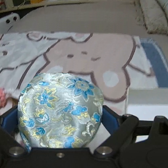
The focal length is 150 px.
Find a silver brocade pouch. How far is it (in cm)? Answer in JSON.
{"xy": [60, 108], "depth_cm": 11.7}
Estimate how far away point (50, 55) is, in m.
0.534
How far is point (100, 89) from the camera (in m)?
0.379
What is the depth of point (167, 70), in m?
0.392
